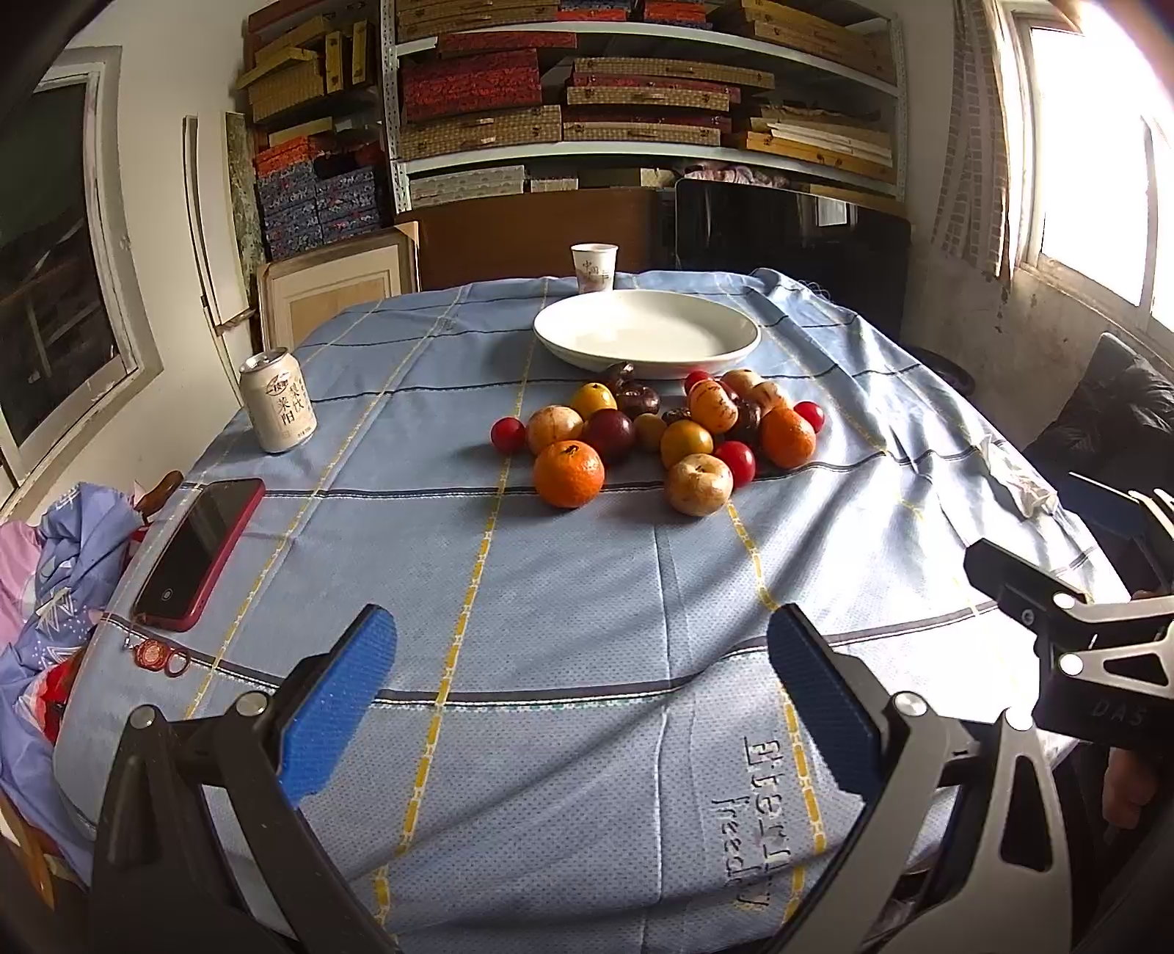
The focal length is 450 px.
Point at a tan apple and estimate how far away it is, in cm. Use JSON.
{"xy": [698, 485], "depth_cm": 26.9}
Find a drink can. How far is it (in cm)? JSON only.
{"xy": [275, 395], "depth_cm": 33.6}
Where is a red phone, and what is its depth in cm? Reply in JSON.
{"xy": [226, 511], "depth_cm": 29.0}
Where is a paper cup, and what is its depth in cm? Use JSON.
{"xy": [593, 260], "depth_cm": 62.9}
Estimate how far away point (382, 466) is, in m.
0.342
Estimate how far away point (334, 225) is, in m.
1.280
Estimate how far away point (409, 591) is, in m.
0.240
